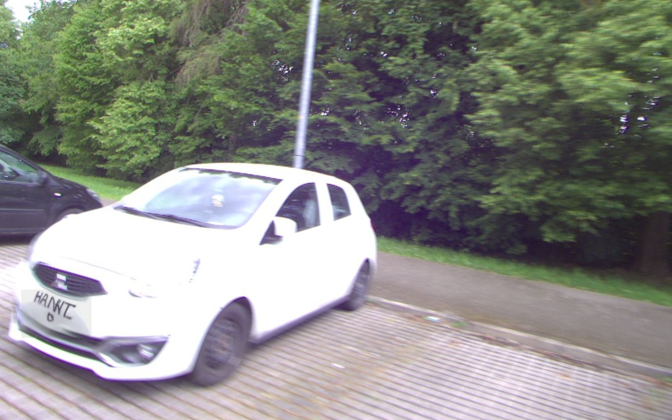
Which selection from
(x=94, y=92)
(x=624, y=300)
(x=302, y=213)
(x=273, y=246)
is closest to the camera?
(x=273, y=246)

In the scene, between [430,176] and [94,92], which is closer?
[430,176]

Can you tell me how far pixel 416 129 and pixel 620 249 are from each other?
555 cm

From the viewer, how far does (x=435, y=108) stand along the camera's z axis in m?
12.1

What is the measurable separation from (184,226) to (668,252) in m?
11.8

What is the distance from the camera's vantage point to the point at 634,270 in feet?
37.6

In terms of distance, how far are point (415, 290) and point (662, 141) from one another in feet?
15.1

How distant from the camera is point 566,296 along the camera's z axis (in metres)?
7.17

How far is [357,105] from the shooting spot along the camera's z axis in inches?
460

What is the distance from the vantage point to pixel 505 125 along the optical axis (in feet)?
28.7

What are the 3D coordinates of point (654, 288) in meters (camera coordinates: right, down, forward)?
(5.95, 1.42, 9.50)

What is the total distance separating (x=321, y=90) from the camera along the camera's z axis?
1264 cm

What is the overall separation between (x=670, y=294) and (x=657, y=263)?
9.87 feet

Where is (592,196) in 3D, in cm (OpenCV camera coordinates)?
(421, -23, 827)

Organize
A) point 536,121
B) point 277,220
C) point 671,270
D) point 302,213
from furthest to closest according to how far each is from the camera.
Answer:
point 671,270, point 536,121, point 302,213, point 277,220

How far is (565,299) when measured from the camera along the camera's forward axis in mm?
6997

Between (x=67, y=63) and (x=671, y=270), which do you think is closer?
(x=671, y=270)

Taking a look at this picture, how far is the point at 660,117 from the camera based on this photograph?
728 cm

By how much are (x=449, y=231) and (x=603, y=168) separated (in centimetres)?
483

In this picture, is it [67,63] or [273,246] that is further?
[67,63]

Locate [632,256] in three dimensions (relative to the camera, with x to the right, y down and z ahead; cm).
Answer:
(780, 117, 1329)

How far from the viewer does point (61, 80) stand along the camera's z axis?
2720cm

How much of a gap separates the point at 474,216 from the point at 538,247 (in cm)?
376
